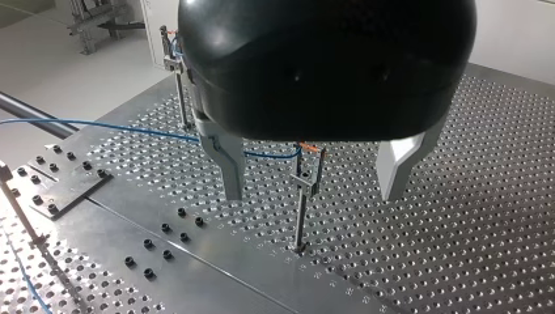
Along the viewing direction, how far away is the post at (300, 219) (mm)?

460 millimetres

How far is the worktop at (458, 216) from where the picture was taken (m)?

0.547 metres

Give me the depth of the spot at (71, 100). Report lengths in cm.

190.9 centimetres

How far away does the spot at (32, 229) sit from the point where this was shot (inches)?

18.8 inches

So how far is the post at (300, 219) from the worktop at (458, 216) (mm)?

238 millimetres

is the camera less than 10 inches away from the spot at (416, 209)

no

